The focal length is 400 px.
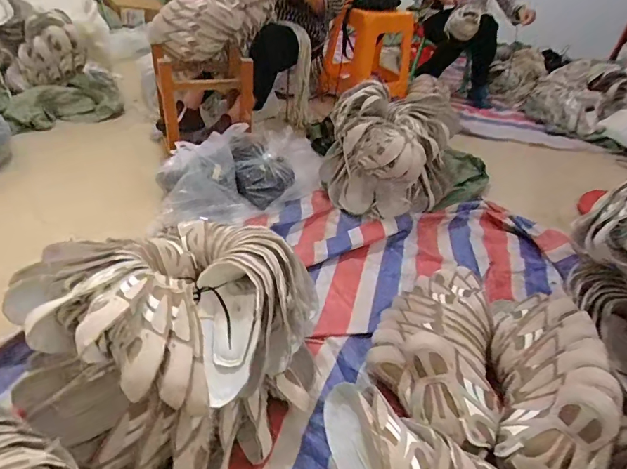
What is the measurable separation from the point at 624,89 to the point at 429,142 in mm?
1218

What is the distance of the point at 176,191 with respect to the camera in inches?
46.29

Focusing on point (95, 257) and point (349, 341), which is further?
point (349, 341)

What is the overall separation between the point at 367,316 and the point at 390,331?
12.9cm

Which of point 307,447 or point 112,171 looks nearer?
point 307,447

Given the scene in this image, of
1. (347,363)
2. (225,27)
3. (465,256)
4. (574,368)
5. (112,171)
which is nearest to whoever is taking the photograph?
(574,368)

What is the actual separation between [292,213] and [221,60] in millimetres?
662

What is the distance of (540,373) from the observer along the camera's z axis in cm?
77.6

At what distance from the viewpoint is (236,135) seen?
139.8cm

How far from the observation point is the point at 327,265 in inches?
44.90

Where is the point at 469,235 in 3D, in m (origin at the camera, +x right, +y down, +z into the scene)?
(0.497, 0.003, 1.278)

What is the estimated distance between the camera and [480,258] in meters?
1.191

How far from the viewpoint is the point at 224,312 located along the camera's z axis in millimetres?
753

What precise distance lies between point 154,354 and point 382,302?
64.3 cm

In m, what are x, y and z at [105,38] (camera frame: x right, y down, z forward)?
(-1.060, -0.999, 2.044)

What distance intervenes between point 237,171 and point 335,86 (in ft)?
2.687

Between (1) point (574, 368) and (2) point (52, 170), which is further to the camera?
(2) point (52, 170)

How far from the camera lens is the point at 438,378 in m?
0.756

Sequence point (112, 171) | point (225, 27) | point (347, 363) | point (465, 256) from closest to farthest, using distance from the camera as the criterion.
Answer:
point (347, 363) < point (465, 256) < point (225, 27) < point (112, 171)

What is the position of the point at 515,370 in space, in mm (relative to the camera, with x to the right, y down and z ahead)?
(406, 273, 803)

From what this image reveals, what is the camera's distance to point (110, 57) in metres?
2.057

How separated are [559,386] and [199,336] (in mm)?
632

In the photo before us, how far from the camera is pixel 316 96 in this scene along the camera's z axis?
1.949 m
